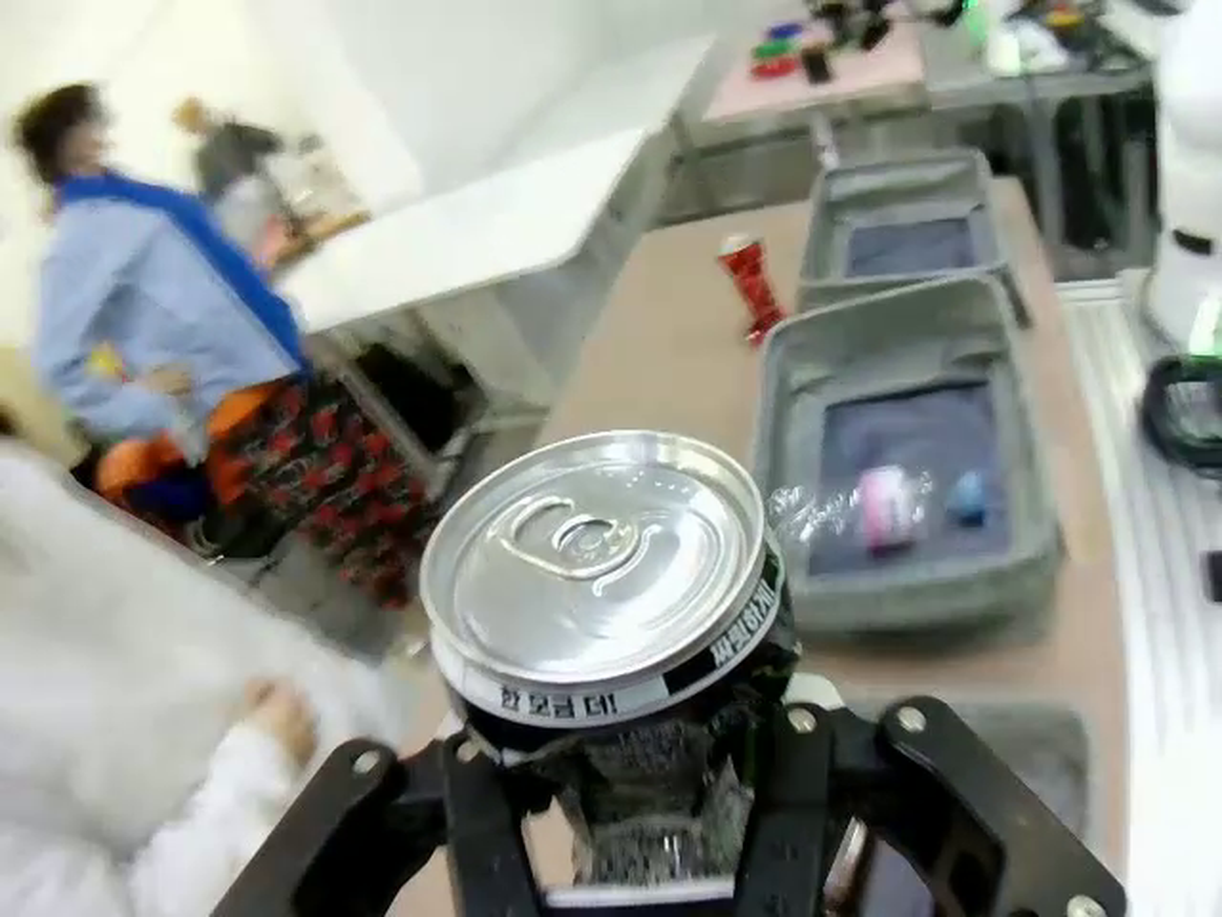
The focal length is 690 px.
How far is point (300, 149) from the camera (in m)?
2.762
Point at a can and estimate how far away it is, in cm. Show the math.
Location: (604, 597)
Edge pixels: (453, 699), (791, 624)
Apparent size = sqrt((791 - 453)^2 + (699 - 624)^2) = 346 px
True size ≈ 5.2 cm
Distance = focal length * true size / apparent size = 690 * 5.2 / 346 = 10.4 cm
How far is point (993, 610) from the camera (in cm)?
39.5
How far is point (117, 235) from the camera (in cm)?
99.3
